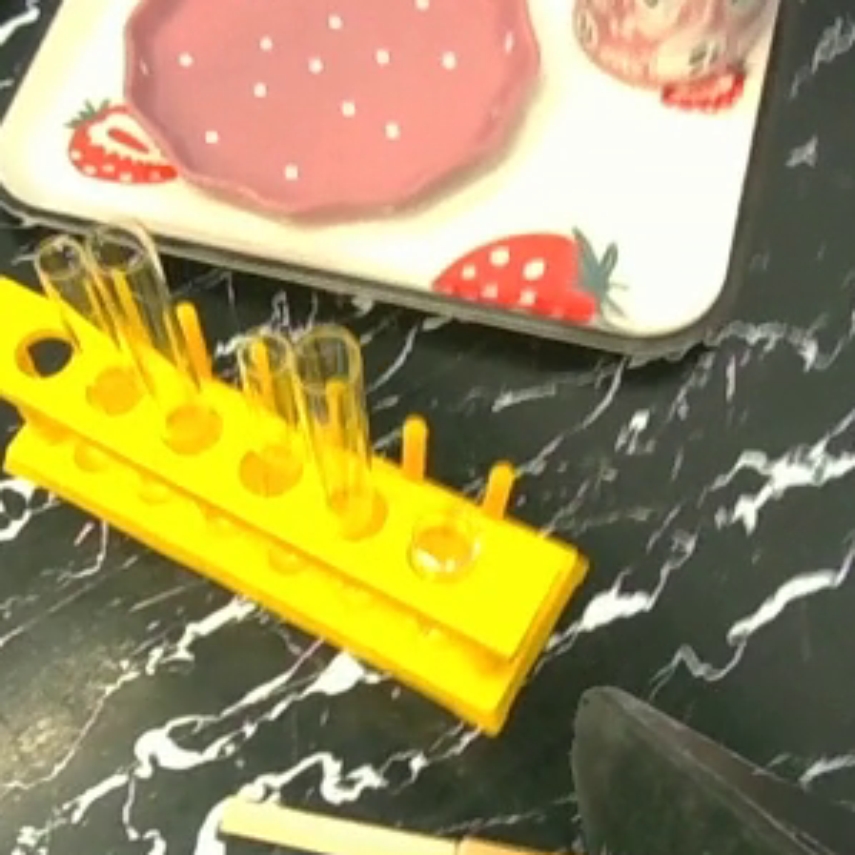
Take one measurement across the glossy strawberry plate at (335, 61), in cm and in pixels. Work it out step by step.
Physical size ≈ 19.6 cm
Edge pixels: (127, 60), (539, 60)
Size in pixels = 539 − 127 = 412 px
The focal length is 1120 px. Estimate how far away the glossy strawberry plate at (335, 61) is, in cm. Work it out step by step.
Depth = focal length × physical size ÷ size in pixels = 1120 × 19.6 ÷ 412 = 53.3 cm
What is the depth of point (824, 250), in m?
0.493
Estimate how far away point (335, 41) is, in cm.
54.2
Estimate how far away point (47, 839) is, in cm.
42.7
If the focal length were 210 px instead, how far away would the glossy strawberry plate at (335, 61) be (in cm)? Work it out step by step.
Depth = focal length × physical size ÷ size in pixels = 210 × 19.6 ÷ 412 = 10.0 cm
